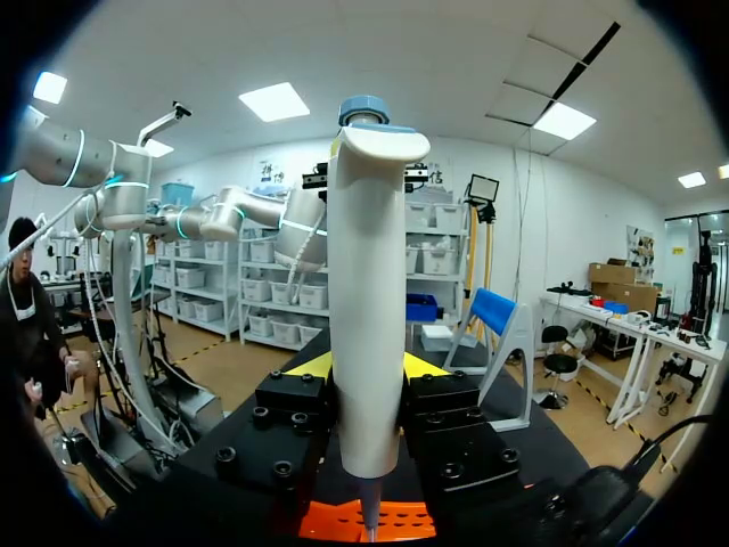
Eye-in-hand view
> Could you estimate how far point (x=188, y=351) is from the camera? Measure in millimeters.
1916 mm.
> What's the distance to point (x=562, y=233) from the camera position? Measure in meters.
2.386 m.
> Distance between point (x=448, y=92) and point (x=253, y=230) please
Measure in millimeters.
2671 mm.
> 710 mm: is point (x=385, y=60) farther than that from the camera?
Yep.
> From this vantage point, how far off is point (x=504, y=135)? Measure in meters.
2.226 m.
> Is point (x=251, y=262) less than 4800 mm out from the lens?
Yep.
